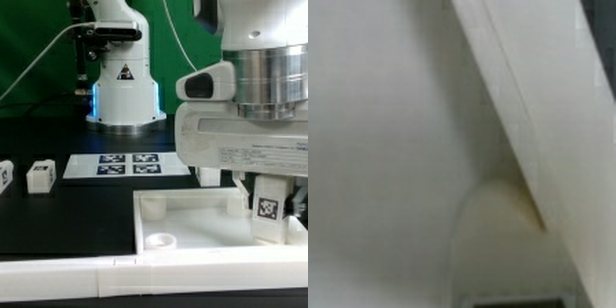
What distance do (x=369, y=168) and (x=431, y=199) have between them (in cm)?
2.1

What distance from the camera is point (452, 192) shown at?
0.13 metres

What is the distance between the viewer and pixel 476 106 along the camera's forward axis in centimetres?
12.4

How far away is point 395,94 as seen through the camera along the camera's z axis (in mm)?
125

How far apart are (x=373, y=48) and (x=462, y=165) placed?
0.114 ft

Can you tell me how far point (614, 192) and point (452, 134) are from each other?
0.05 metres

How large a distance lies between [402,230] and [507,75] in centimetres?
5.3

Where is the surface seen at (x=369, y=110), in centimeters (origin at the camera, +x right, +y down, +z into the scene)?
(-3.0, -0.8, 12.6)

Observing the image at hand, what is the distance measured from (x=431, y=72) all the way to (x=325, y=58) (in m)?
0.03

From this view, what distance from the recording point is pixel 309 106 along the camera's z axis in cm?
12.6

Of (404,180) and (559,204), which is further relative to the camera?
(404,180)

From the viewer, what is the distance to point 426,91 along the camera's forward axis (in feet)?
0.41

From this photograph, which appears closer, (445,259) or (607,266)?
(607,266)

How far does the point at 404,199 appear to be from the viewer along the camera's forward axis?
130mm

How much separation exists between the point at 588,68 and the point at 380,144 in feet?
0.22

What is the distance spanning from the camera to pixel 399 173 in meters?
0.13

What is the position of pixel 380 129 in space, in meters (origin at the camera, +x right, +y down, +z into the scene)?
(-0.026, -0.004, 0.127)

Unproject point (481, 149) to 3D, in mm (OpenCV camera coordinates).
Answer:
(6, -1, 126)

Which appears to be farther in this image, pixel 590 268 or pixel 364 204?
pixel 364 204

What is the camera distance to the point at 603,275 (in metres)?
0.11

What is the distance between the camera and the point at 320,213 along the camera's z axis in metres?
0.13
